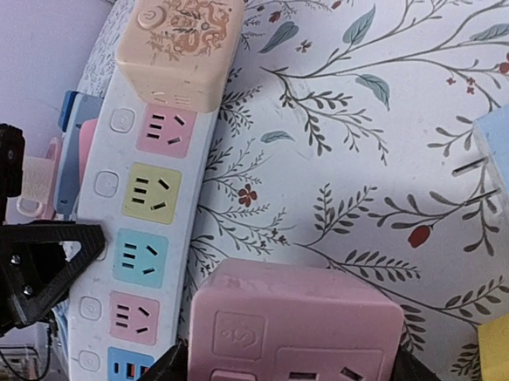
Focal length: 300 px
teleop check: sideways distance from claw to the beige plug seen at (x=177, y=48)? Answer in cm. No need to be exact.
left 5 centimetres
In the approach direction, what's the distance between the fingertips and the white power strip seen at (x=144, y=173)? Answer in cm. No need to be exact.
~10 centimetres
teleop check: sideways distance from claw to the white power strip? Answer in cm. No need to be exact.
left 9 centimetres
From fingertips to the pink plug seen at (x=292, y=342), what's the distance? Answer in cm. No need to be exact.
~3 centimetres
